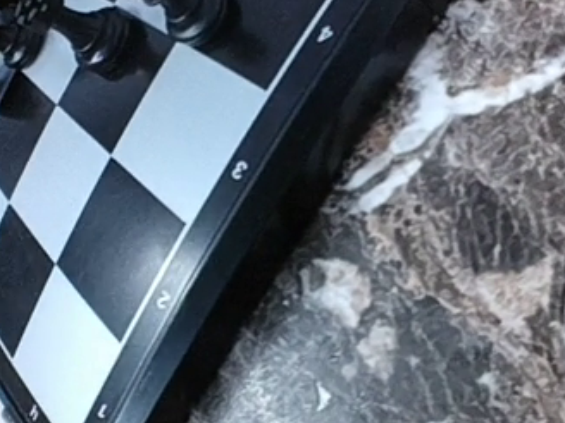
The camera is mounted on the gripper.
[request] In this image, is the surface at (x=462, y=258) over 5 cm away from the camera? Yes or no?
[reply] Yes
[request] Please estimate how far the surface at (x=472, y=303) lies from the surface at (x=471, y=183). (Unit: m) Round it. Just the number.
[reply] 0.02
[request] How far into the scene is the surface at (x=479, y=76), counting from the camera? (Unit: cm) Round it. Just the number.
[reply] 11
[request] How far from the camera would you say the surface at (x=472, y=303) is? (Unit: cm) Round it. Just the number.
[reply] 10
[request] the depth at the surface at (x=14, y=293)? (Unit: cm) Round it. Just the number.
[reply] 15
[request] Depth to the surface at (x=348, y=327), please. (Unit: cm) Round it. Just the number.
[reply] 12
